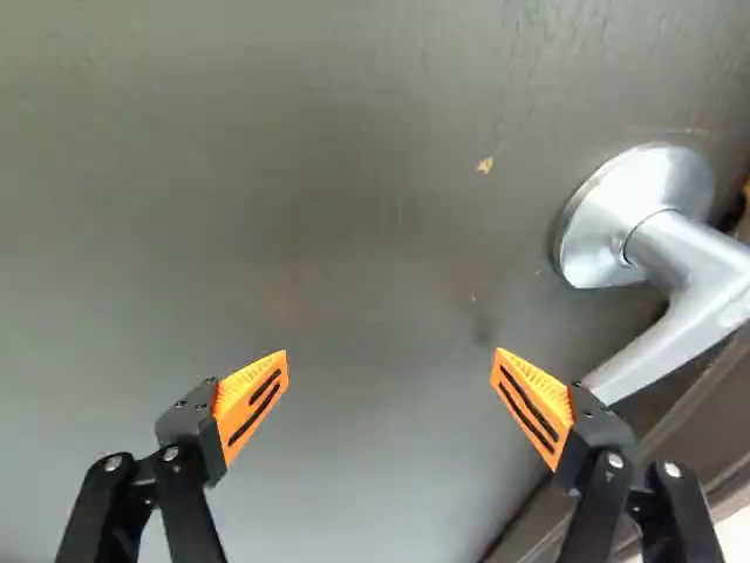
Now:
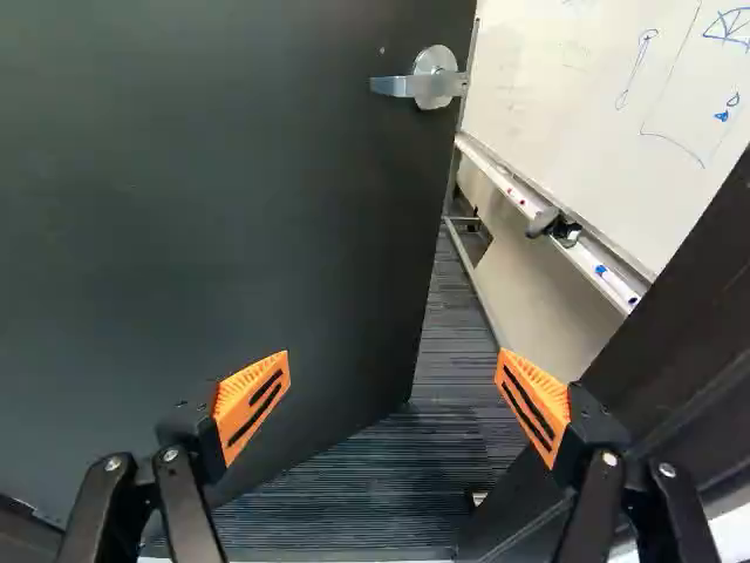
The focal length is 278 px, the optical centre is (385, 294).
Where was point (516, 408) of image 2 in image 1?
on the gripper
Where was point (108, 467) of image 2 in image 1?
on the gripper
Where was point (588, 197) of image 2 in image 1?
hidden
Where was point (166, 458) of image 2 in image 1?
on the gripper
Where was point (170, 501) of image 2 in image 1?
on the gripper
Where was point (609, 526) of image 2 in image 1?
on the gripper
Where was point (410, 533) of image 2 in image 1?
out of view
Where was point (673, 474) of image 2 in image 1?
on the gripper
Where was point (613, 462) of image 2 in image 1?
on the gripper
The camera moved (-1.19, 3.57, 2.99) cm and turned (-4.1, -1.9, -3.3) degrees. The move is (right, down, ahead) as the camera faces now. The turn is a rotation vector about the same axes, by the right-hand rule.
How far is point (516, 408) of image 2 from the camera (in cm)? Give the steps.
Match in image 1: it moves with the camera, so can't triangulate
Depth ≈ 15.8 cm
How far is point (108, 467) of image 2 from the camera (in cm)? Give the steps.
Match in image 1: it moves with the camera, so can't triangulate
Depth ≈ 9.7 cm
